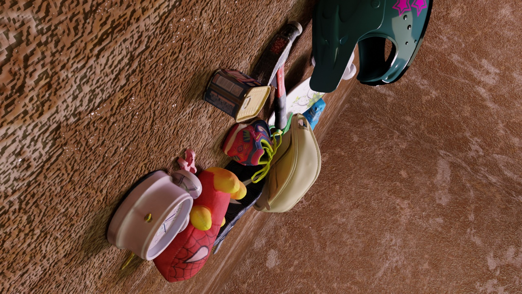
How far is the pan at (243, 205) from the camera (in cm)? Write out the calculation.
Endpoints: (272, 145), (213, 253)
True size: about 34.4 cm
Apparent size = sqrt((272 - 213)^2 + (253 - 145)^2) = 123 px
Focal length: about 370 px
Depth = focal length * true size / apparent size = 370 * 34.4 / 123 = 103.5 cm
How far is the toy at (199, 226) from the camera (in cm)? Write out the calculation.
Endpoints: (230, 171), (166, 280)
True size: about 22.6 cm
Apparent size = sqrt((230 - 166)^2 + (280 - 171)^2) = 126 px
Depth = focal length * true size / apparent size = 370 * 22.6 / 126 = 66.4 cm
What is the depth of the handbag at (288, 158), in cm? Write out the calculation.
Endpoints: (302, 114), (258, 210)
True size: about 24.8 cm
Apparent size = sqrt((302 - 258)^2 + (210 - 114)^2) = 106 px
Depth = focal length * true size / apparent size = 370 * 24.8 / 106 = 86.6 cm
